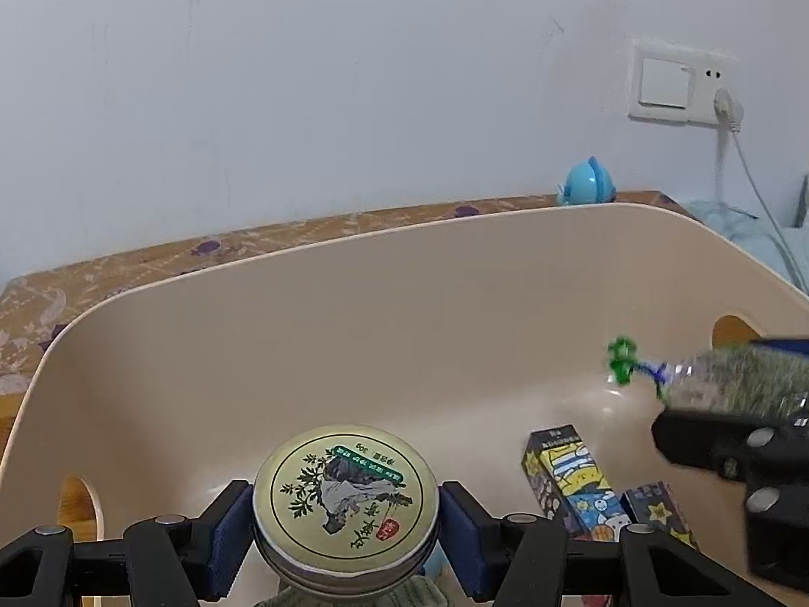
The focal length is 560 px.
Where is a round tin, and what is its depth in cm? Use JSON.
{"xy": [346, 503], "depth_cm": 13.2}
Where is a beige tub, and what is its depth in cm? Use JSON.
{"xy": [460, 336], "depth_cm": 25.7}
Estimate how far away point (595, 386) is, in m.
0.286
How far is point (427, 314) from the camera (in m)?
0.246
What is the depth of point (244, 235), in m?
0.506
